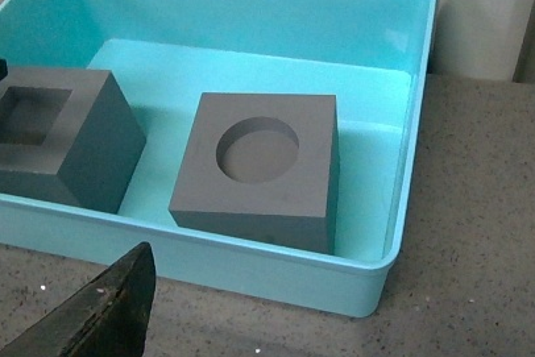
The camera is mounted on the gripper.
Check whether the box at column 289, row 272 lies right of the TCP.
no
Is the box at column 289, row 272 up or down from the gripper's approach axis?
The gripper should go down.
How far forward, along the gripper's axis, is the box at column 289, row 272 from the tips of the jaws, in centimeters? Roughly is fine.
The box at column 289, row 272 is 13 centimeters ahead.
